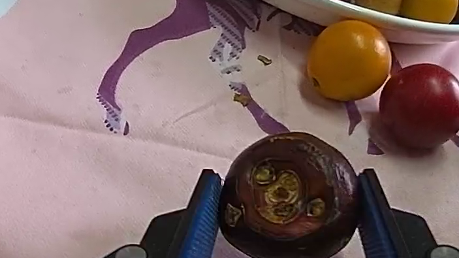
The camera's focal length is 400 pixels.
(1) Considering only width, is the smooth orange-yellow round fruit located at <348, 60> narrow enough to pass between fingers opened to 2.4 cm?
a: Yes
b: No
Solution: b
(2) In which direction, left or right, would the smooth orange-yellow round fruit located at <348, 60> need to slide to be horizontally centred in this wrist-camera image?
a: right
b: left
Solution: b
